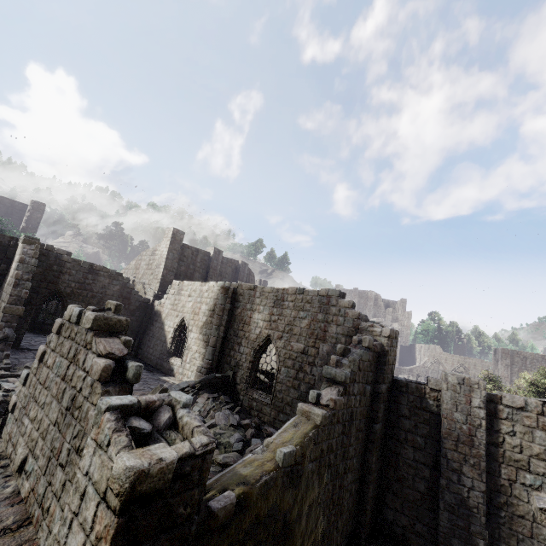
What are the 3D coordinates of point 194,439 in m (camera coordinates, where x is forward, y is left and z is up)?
(4.17, 1.19, -2.55)

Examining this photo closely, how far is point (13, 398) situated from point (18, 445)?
1.75 meters

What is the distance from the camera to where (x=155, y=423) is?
4.49 metres

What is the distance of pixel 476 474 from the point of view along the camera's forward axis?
943 cm

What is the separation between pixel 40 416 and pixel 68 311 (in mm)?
2437

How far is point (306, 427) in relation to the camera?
750cm

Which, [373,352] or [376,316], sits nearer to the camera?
[373,352]

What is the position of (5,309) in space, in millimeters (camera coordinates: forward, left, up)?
(13016, 12751, -1729)

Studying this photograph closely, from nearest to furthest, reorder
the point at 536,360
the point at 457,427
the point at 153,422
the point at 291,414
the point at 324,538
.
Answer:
the point at 153,422, the point at 324,538, the point at 457,427, the point at 291,414, the point at 536,360

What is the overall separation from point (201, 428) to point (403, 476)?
10238 millimetres

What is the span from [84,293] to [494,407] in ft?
80.0

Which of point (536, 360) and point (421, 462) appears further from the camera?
point (536, 360)

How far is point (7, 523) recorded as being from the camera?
5020mm

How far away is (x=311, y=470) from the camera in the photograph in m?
7.38

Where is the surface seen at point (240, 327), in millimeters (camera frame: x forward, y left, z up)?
(16594, 1996, -3293)

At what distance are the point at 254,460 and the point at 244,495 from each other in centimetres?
88

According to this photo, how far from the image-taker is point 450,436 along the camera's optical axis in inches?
393

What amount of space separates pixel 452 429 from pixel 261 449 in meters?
7.68

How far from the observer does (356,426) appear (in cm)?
960

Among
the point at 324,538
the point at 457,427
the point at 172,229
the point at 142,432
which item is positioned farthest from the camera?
the point at 172,229

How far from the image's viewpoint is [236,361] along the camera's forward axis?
16.0 metres

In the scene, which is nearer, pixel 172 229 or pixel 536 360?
pixel 172 229

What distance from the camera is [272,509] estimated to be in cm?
612
